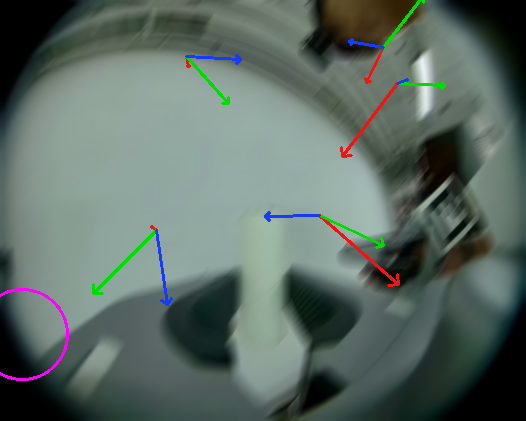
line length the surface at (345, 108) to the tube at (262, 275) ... 2.05 meters
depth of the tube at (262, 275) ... 0.10 meters
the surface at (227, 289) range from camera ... 0.09 meters
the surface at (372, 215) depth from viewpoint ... 1.15 meters
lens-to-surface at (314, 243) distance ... 0.55 meters
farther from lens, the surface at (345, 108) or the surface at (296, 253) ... The surface at (345, 108)
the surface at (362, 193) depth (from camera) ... 1.09 meters
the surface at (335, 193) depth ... 0.74 meters
